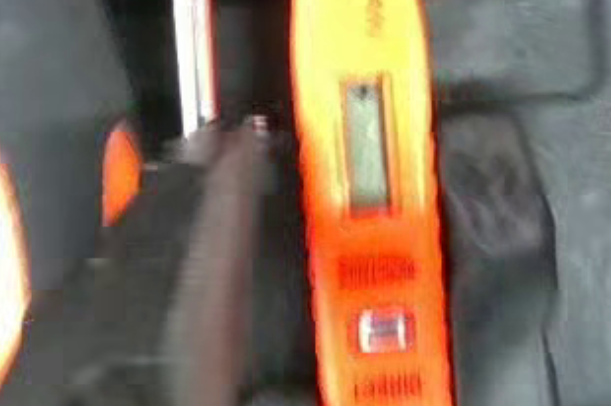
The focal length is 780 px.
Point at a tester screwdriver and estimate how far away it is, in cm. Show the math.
Position in the image: (361, 121)
Endpoints: (293, 67), (429, 57)
Size in the image = √((429 − 293)² + (67 − 57)²) = 136 px
Physical size ≈ 1.8 cm
Depth = focal length × physical size / size in the image = 780 × 1.8 / 136 = 10.3 cm
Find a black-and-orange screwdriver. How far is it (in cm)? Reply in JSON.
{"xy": [14, 200], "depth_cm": 9.3}
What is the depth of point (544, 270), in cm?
10.8
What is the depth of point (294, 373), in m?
0.107
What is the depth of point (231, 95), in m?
0.111
